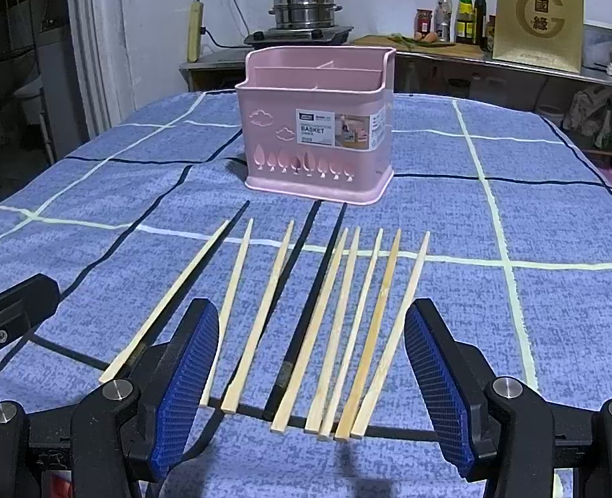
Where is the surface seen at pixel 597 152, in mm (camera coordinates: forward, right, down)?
(1306, 1171, -353)

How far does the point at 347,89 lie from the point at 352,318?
0.759ft

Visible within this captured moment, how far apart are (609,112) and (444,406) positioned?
173.2 cm

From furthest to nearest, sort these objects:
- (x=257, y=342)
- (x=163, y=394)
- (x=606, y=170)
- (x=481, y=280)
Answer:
(x=606, y=170) > (x=481, y=280) > (x=257, y=342) > (x=163, y=394)

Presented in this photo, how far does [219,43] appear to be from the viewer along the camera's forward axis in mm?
1575

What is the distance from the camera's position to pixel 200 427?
0.657 feet

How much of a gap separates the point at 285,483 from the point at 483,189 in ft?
1.140

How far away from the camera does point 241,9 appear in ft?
5.424

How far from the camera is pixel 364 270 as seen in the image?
0.305 m

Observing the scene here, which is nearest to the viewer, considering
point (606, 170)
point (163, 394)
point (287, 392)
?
point (163, 394)

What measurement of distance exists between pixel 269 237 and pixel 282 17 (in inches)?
52.02

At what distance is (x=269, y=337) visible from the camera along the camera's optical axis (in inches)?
10.04

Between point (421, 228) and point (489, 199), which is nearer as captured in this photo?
point (421, 228)

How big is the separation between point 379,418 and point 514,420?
142mm

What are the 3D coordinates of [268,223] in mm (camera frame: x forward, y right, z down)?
(366, -34, -23)

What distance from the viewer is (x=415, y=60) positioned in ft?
4.678

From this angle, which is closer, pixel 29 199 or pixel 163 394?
pixel 163 394

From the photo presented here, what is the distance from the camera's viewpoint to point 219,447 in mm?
189

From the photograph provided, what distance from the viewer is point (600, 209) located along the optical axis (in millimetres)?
341

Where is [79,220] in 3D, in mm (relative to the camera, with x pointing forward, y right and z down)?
(387, -241, -25)

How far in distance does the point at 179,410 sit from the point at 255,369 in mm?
156

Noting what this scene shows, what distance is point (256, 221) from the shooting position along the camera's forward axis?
37.0 cm
